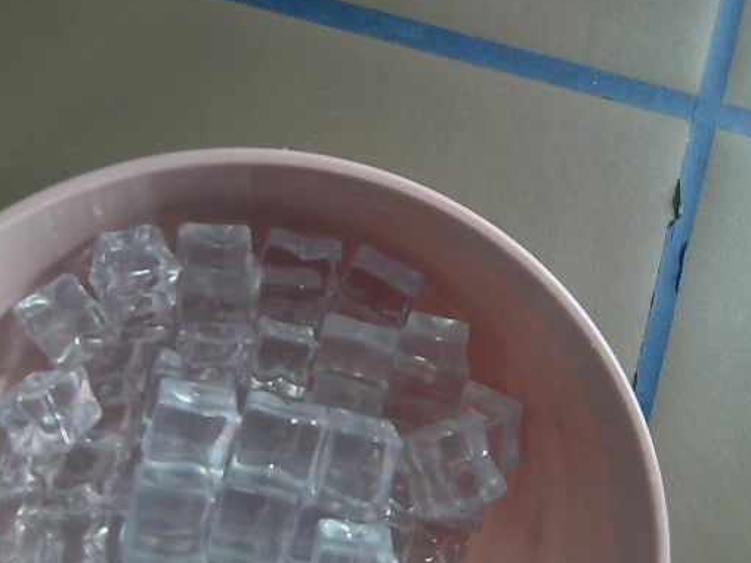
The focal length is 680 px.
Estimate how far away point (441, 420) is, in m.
0.20
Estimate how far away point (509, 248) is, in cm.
15.8
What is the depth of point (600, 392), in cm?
16.9
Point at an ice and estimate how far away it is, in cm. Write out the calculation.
Location: (64, 319)
Edge pixels: (43, 287), (91, 359)
Span in the image = sqrt((91 - 43)^2 + (359 - 287)^2) = 87 px
Real span: about 2.4 cm
Depth = focal length * real span / span in the image = 680 * 2.4 / 87 = 18.8 cm
